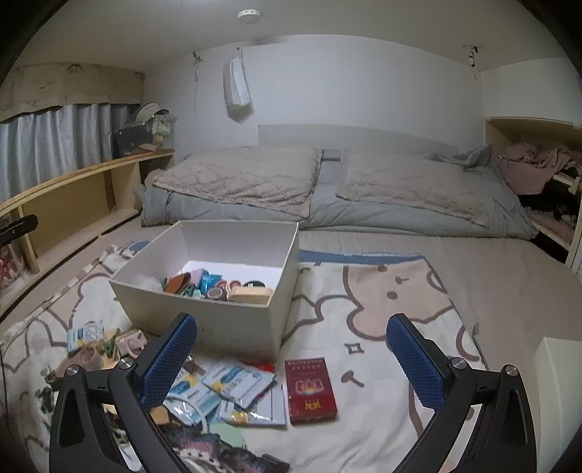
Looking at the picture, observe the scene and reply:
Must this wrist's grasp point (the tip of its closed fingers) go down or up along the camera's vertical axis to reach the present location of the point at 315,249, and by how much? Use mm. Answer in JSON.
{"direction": "up", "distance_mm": 38}

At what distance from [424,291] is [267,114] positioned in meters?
1.109

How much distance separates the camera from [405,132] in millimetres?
987

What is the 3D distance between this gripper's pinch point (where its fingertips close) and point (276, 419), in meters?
0.175

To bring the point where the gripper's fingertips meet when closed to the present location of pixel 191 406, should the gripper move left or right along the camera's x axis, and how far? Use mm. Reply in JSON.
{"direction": "left", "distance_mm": 117}

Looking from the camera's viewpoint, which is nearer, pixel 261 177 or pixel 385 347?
pixel 385 347

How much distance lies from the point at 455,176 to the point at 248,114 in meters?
1.106

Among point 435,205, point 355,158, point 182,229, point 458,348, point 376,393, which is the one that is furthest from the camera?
point 355,158

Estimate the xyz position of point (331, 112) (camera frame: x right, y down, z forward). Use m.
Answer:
(0.205, -0.719, 1.002)

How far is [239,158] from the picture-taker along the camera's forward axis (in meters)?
0.963

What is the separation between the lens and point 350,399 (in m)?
0.236

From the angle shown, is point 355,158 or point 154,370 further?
point 355,158

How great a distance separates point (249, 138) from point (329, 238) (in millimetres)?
770

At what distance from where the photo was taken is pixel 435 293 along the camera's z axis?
1.321ft

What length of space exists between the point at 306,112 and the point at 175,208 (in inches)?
31.65

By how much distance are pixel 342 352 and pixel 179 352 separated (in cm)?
28.3

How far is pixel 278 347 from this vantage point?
1.019 feet

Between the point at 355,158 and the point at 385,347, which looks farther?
the point at 355,158

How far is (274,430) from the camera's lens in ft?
0.656

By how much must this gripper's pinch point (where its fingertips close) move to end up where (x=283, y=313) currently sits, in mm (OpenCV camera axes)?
(-15, 63, 213)

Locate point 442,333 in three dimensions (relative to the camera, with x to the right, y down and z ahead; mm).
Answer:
(263, 145, 310)

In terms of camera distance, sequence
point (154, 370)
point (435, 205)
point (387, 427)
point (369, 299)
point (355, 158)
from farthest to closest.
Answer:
point (355, 158), point (435, 205), point (369, 299), point (387, 427), point (154, 370)

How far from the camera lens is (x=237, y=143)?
1.133 m

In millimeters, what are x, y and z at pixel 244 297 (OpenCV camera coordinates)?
(-84, 83, 385)

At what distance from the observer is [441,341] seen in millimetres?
295

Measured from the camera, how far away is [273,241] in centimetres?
50.0

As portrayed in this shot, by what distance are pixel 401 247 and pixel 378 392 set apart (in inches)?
20.41
